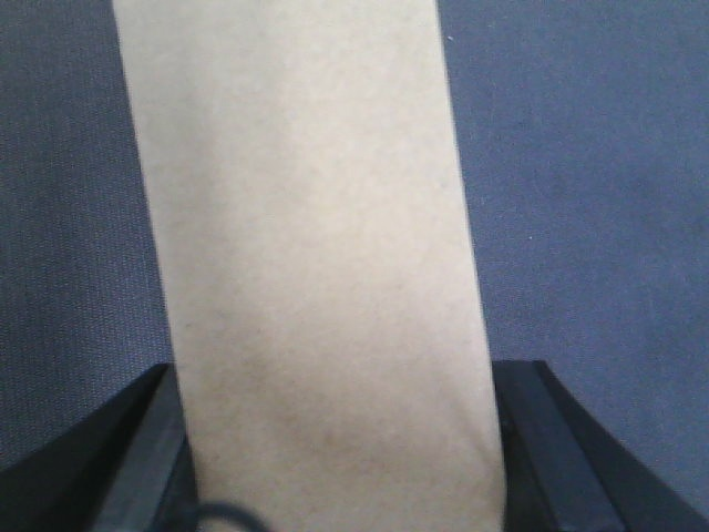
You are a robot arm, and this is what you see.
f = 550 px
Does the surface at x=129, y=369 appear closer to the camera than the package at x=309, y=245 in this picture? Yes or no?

no

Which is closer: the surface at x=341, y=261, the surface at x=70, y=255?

the surface at x=341, y=261

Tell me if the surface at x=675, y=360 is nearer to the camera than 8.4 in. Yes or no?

no

